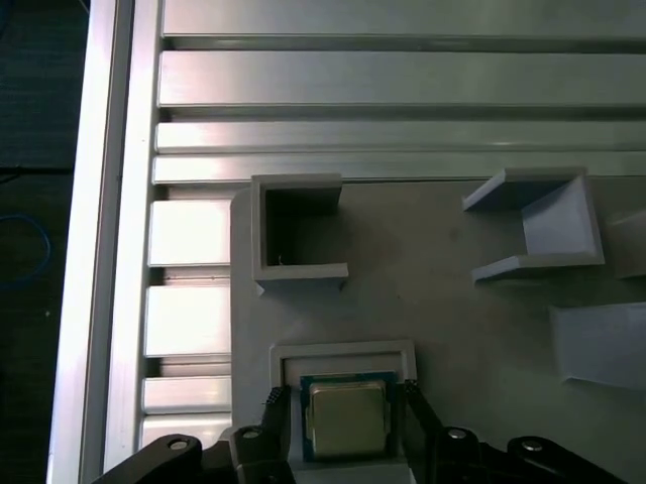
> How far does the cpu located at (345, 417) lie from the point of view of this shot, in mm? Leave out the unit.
152
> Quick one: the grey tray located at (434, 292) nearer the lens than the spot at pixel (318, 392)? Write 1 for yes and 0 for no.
0
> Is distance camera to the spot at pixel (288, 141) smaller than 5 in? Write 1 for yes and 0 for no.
0
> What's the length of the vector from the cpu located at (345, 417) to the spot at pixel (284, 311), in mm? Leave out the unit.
49
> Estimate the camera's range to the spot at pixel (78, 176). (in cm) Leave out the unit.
19
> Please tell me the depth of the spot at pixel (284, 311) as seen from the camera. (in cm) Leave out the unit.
17
